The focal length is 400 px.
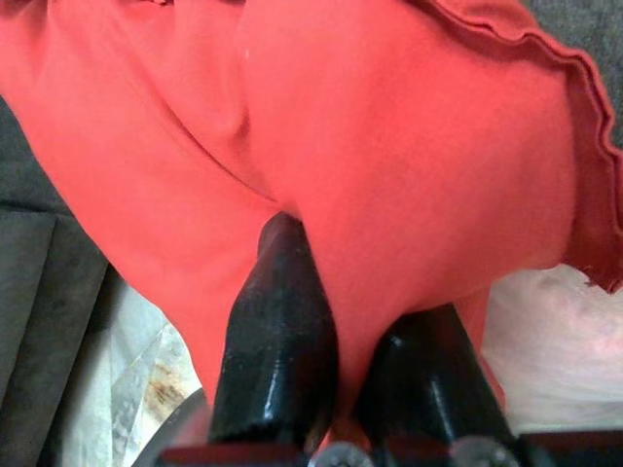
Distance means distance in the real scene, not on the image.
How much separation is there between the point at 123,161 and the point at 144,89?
0.028 m

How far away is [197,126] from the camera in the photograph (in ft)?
0.348

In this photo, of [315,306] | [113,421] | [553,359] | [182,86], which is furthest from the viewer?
[113,421]

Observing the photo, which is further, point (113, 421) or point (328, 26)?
point (113, 421)

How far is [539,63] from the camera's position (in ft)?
0.200

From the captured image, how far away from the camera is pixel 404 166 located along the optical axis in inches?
2.22

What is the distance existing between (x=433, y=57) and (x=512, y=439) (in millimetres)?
64

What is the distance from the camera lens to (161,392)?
2.702 ft

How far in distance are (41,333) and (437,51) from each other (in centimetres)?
105.6

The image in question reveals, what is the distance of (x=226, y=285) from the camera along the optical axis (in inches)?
4.43

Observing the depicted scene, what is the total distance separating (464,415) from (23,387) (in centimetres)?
111.1

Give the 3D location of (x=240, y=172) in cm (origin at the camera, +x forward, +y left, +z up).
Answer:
(10.2, 1.8, 1.4)

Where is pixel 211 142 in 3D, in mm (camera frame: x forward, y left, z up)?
(104, 26, 23)

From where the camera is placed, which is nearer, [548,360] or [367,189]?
[367,189]

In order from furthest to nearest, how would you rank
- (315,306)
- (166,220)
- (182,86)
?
(166,220), (182,86), (315,306)

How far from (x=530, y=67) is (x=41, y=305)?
102.4 cm

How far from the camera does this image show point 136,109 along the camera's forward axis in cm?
12.7

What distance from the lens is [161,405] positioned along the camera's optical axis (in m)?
0.822

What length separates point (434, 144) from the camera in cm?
5.6

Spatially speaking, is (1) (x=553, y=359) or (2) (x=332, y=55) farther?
(1) (x=553, y=359)

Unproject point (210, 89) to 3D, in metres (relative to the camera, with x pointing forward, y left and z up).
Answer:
(0.098, 0.024, 0.035)

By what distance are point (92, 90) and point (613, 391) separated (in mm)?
252

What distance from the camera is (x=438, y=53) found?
0.062 m
